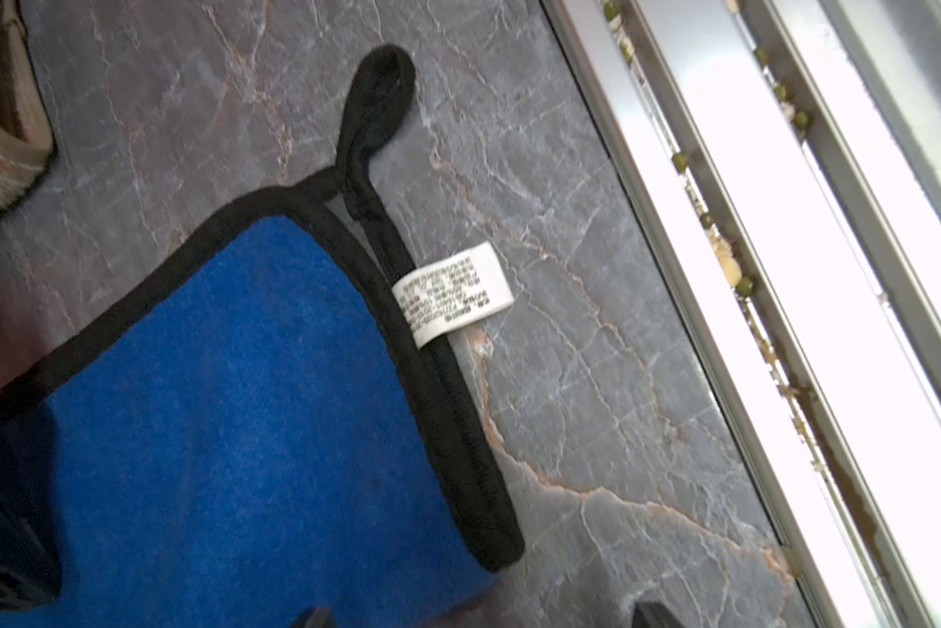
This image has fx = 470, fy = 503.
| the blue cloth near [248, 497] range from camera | 158 millimetres. |
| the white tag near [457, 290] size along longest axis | 33 millimetres. |
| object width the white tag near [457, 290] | 21 millimetres. |
